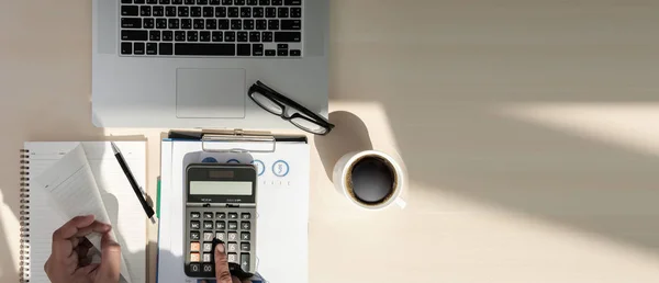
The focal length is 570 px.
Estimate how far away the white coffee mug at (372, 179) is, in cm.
82.5
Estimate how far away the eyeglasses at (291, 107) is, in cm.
86.2
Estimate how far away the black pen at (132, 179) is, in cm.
88.0
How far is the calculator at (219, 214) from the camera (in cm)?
86.9
